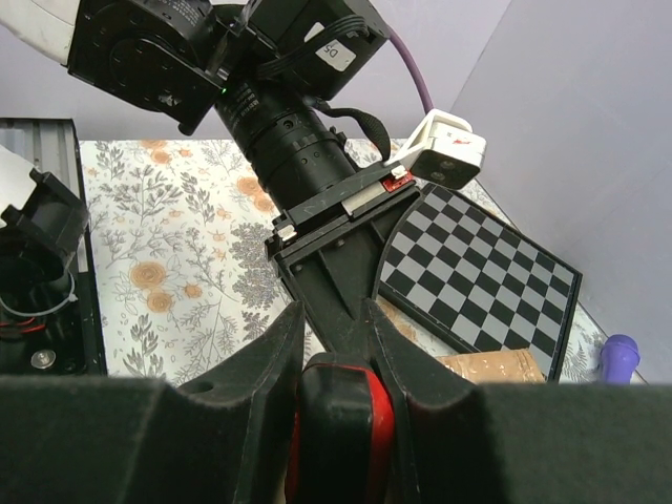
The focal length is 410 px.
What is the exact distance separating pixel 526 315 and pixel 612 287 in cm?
19.3

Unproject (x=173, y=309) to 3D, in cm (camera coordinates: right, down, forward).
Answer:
(-18.7, 6.0, 47.3)

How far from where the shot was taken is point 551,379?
54.8 cm

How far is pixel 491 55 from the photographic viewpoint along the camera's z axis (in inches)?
32.24

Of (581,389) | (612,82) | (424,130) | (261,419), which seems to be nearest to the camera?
(581,389)

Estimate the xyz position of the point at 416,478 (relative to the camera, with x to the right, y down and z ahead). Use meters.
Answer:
(0.012, 0.033, 0.061)

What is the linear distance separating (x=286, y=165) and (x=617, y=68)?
645mm

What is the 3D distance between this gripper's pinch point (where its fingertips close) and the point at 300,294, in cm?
9.1

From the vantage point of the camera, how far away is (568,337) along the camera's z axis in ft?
2.00

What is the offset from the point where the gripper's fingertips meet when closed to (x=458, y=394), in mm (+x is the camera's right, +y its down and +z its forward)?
(22, 4, -79)

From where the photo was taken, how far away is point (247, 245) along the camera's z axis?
564 mm

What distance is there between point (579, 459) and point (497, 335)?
58.4cm

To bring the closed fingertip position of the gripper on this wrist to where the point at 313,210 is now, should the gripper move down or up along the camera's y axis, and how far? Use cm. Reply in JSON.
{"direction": "up", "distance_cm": 4.5}

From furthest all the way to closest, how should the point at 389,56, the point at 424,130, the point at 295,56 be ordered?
1. the point at 389,56
2. the point at 424,130
3. the point at 295,56

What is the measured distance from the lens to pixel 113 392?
0.03 m

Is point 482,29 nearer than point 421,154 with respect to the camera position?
No

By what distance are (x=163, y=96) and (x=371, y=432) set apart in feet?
0.74

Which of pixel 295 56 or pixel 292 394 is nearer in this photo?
pixel 292 394

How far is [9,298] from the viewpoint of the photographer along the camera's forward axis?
1.269 ft

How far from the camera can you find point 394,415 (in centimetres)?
6.6

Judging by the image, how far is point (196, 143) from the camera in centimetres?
66.9

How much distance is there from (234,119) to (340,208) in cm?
9.4

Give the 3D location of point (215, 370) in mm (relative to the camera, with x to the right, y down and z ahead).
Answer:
(-25, 24, 86)

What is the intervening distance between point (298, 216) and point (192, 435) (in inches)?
7.59

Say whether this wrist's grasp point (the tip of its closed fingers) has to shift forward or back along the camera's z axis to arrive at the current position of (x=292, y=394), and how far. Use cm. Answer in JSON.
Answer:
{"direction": "back", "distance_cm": 4.8}

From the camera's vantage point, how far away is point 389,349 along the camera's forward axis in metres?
0.10

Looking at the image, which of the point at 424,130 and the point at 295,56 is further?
the point at 424,130
